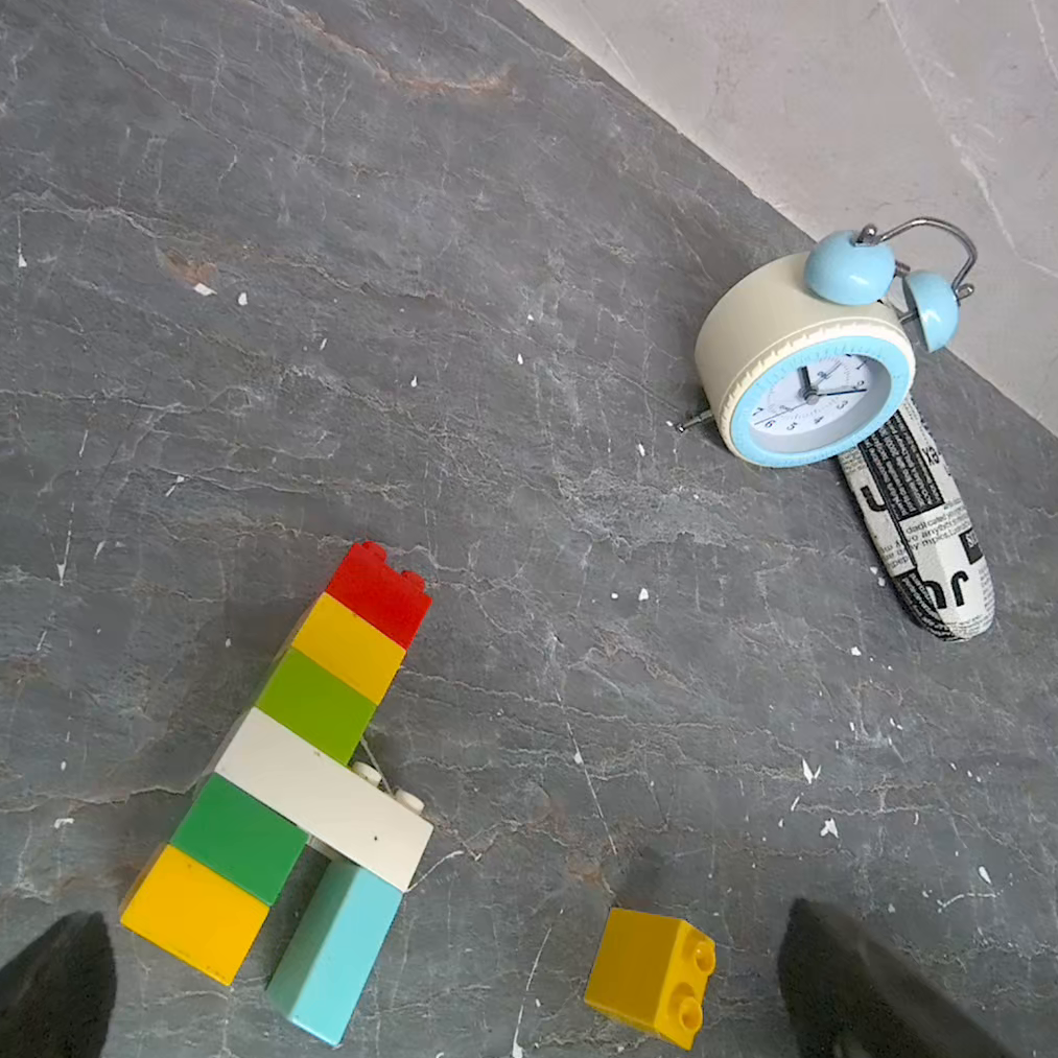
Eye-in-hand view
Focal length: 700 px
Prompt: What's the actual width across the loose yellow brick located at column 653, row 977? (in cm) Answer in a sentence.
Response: The true width of the loose yellow brick located at column 653, row 977 is 3.8 centimeters.

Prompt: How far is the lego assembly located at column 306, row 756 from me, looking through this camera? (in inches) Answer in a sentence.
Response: From where the picture was taken, the lego assembly located at column 306, row 756 is about 7.9 inches away.

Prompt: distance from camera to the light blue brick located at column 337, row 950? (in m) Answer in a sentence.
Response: The light blue brick located at column 337, row 950 has a depth from the camera of 0.189 meters.

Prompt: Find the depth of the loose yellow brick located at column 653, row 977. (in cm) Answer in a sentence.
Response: The distance between the lens and the loose yellow brick located at column 653, row 977 is 22.5 centimeters.

